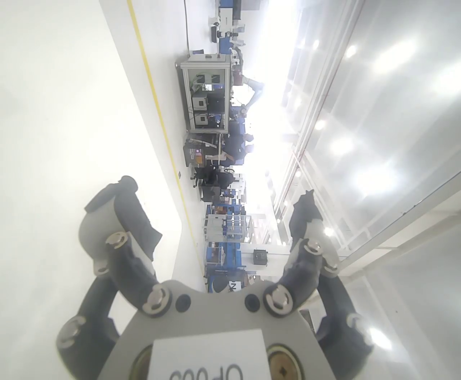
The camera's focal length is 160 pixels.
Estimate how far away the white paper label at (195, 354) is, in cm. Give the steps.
Physical span ≈ 4.0 cm
Endpoints: (152, 354), (266, 354)
Span in pixels = 266 - 152 = 114 px
Depth = focal length · physical span / span in pixels = 160 · 4.0 / 114 = 5.6 cm
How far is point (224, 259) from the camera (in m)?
5.740
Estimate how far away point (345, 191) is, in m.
4.337
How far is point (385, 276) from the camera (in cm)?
376.5
